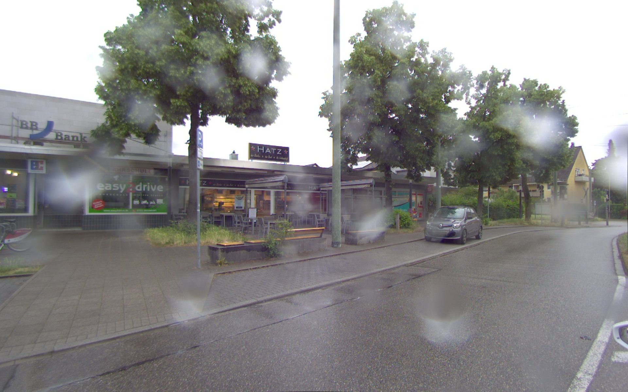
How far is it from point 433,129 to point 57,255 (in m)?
17.1

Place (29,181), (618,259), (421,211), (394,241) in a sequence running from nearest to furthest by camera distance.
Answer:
1. (618,259)
2. (394,241)
3. (29,181)
4. (421,211)

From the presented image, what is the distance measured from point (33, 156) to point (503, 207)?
39.4 m

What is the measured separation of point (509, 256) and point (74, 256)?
12249 millimetres

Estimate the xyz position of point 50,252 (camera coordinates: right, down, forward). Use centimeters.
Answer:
(-755, 148, 913)

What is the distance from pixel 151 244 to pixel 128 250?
51.8 inches

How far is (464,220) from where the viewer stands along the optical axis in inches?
535

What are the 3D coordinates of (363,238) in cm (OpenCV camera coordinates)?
(186, 151, 1261)

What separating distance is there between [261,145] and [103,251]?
12276 mm

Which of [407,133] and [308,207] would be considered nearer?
[407,133]

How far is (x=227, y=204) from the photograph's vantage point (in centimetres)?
2610

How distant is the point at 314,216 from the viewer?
22.8 m

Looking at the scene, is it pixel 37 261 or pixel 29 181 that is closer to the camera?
pixel 37 261

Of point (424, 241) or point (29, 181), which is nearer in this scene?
point (424, 241)

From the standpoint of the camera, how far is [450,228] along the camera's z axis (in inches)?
526

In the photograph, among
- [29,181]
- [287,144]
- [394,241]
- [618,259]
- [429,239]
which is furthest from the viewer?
[287,144]

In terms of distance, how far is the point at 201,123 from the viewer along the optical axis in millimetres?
15695

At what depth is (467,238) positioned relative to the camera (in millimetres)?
14623

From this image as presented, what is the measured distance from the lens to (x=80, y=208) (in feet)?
57.6

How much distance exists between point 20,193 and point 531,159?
3520 cm

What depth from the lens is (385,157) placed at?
19513mm

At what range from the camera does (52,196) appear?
16.9 metres

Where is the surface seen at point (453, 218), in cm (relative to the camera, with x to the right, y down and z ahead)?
(573, 79, 1348)
